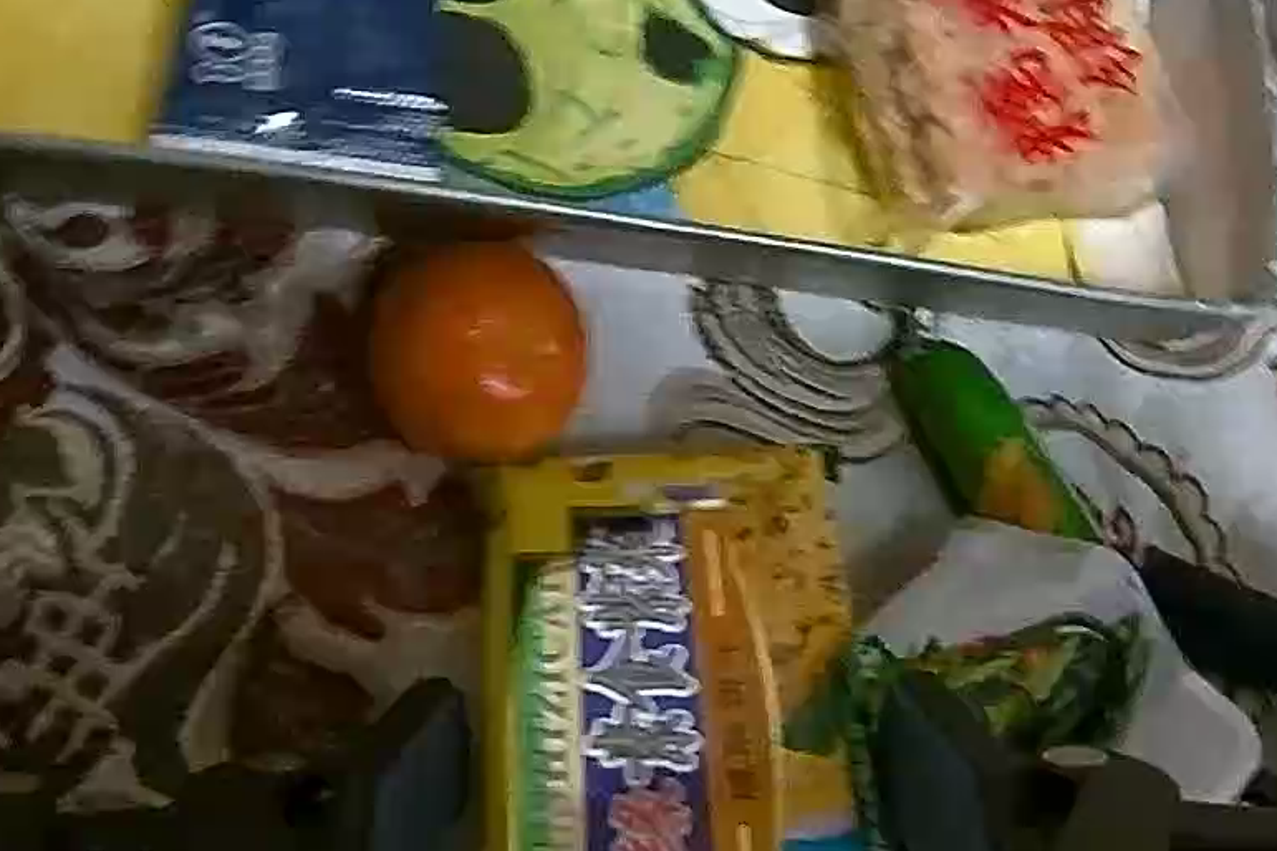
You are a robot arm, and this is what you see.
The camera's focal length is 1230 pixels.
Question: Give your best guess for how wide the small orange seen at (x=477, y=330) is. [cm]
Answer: Maybe 3.2 centimetres.

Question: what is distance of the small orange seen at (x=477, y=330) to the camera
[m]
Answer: Depth: 0.176 metres.

